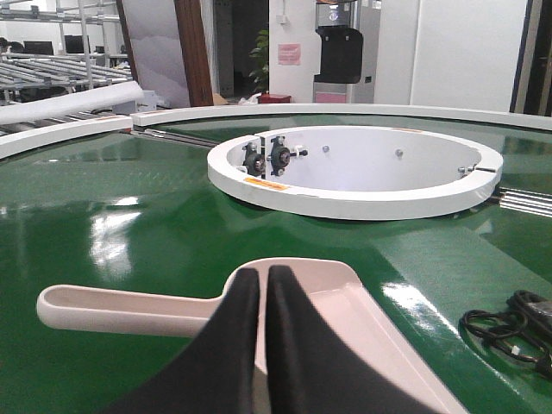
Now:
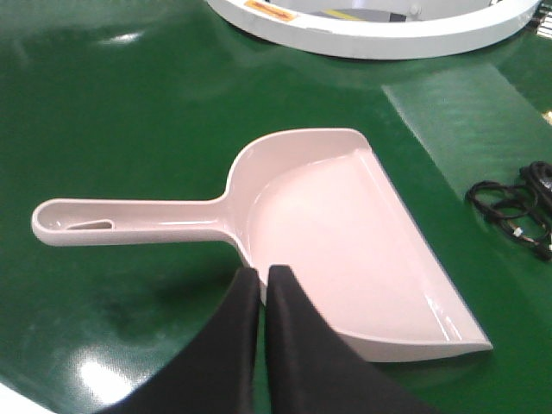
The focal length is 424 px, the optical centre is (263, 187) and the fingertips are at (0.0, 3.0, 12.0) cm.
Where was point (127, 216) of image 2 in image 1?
[126, 309]
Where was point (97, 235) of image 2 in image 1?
[96, 316]
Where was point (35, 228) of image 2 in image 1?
[40, 305]
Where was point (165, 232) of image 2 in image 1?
[163, 318]
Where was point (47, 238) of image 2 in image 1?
[51, 317]
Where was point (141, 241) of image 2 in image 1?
[137, 327]
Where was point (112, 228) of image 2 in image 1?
[111, 314]
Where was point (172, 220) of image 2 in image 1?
[169, 314]
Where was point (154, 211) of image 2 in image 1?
[153, 307]
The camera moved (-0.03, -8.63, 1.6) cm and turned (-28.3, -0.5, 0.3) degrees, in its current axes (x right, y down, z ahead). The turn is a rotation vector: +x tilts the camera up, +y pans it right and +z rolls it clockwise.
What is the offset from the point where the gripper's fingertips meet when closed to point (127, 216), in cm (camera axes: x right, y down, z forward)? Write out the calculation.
Same point in image 1: (126, 309)
Lens distortion: small
With the camera's turn undone = (126, 309) rotated by (28.3, 0.5, -0.3) degrees = (132, 96)
Parallax in y = 96 − 216 = -120 px
Pixels from centre = 96 − 187 = -91 px
Depth = (focal length × move down − pixels from centre × move ahead) ÷ parallax = (424 × (-8.63) − (-91) × 1.6) ÷ (-120) = (-3659.12 − (-145.6)) ÷ (-120) = -3513.52 ÷ (-120) = 29.3 cm
Right of the camera = (x − centre x) × depth ÷ focal length = (127 − 263) × 29.3 ÷ 424 = -9.4 cm
Down from the camera = (y − centre y) × depth ÷ focal length = (216 − 187) × 29.3 ÷ 424 = 2.0 cm
From the fingertips = (right, down, depth) − fingertips = (-9.4, 2.0, 29.3) − (0.0, 3.0, 12.0) = (-9.4, -1.0, 17.3) cm
Between the fingers? no
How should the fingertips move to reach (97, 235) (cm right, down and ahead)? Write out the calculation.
Same point in image 1: (96, 316)
Lens distortion: small
With the camera's turn undone = (96, 316) rotated by (28.3, 0.5, -0.3) degrees = (104, 102)
Parallax in y = 102 − 235 = -133 px
Pixels from centre = 102 − 187 = -85 px
Depth = (focal length × move down − pixels from centre × move ahead) ÷ parallax = (424 × (-8.63) − (-85) × 1.6) ÷ (-133) = (-3659.12 − (-136)) ÷ (-133) = -3523.12 ÷ (-133) = 26.5 cm
Right of the camera = (x − centre x) × depth ÷ focal length = (97 − 263) × 26.5 ÷ 424 = -10.4 cm
Down from the camera = (y − centre y) × depth ÷ focal length = (235 − 187) × 26.5 ÷ 424 = 3.0 cm
From the fingertips = (right, down, depth) − fingertips = (-10.4, 3.0, 26.5) − (0.0, 3.0, 12.0) = (-10.4, 0.0, 14.5) cm
Between the fingers? no
